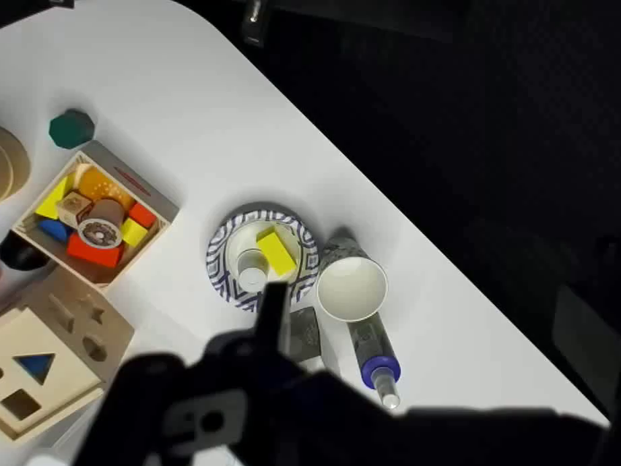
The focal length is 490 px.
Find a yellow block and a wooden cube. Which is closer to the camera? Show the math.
Yellow block: at (271, 245), depth ≈ 66.5 cm
Wooden cube: at (28, 366), depth ≈ 58.7 cm
Depths: 58.7 < 66.5
Closer: wooden cube
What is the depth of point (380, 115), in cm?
139.9
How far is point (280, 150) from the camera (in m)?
0.654
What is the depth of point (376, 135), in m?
1.416
